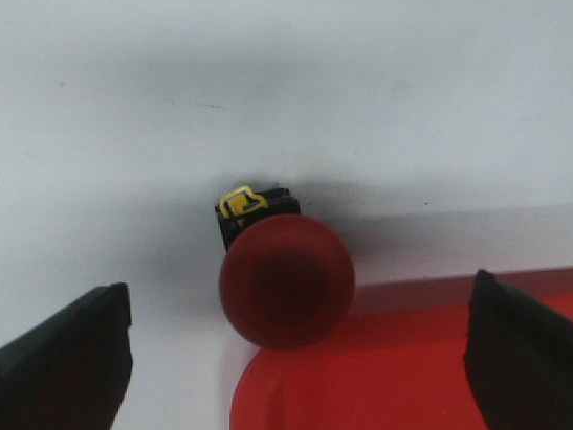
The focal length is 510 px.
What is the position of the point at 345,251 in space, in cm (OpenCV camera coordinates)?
(1.7, 1.1, 14.7)

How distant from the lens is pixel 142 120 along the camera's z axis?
0.204 meters

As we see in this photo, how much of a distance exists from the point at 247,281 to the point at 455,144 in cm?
13.2

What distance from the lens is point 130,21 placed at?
0.649 ft

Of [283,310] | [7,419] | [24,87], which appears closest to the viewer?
[7,419]

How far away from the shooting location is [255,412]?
19.6 cm

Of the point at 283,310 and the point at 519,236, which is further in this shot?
the point at 519,236

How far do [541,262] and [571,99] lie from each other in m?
0.077

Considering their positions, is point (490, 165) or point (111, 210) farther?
point (490, 165)

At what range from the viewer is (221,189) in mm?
213

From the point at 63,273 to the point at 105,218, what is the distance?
2.7cm

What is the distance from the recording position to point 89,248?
20.6 cm

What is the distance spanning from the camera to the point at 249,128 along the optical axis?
21.2cm

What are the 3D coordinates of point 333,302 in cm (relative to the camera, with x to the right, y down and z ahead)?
(1.3, 2.5, 14.6)

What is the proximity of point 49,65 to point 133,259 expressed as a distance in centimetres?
8.1

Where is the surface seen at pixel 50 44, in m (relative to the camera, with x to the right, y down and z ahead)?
(-0.088, -0.064, 0.194)

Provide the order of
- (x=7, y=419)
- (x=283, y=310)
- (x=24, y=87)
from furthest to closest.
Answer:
1. (x=24, y=87)
2. (x=283, y=310)
3. (x=7, y=419)

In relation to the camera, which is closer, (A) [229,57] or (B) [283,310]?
(B) [283,310]

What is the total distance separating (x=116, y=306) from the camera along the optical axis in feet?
0.337

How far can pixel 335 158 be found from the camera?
0.220m

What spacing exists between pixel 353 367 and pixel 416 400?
0.119ft

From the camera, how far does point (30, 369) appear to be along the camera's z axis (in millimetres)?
75

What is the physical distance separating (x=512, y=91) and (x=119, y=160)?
17.4 centimetres
